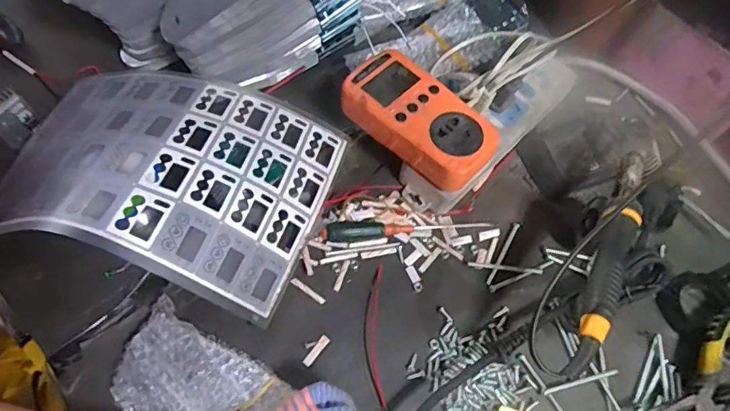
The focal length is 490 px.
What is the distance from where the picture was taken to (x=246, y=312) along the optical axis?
368mm

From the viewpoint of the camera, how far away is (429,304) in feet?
1.291

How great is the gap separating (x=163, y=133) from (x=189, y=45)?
7.7 centimetres

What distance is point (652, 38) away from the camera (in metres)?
0.466

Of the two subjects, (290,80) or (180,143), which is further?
(290,80)

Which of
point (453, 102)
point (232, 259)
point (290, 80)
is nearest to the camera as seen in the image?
point (232, 259)

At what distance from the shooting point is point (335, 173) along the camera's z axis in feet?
1.411

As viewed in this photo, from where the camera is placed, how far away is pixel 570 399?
1.213 feet

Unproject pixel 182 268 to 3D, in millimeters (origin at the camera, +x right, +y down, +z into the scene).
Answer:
(-126, 43, 339)

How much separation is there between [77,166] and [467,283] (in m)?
0.311

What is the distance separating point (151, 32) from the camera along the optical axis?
44.6 centimetres

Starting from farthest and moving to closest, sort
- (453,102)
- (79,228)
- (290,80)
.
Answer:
(290,80)
(453,102)
(79,228)

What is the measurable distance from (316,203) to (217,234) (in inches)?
3.55

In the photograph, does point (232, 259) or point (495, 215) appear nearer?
point (232, 259)

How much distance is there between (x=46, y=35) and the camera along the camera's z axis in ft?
1.725

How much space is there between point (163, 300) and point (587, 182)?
0.374 meters

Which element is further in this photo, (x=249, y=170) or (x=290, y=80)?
(x=290, y=80)

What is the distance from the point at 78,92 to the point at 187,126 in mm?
135

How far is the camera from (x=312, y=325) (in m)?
0.378

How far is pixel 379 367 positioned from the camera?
0.371 metres

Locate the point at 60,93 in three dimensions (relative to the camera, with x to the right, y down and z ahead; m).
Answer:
(-0.287, -0.106, 0.465)

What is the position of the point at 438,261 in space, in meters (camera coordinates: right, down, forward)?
(0.061, 0.047, 0.411)

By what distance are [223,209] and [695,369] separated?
0.375m
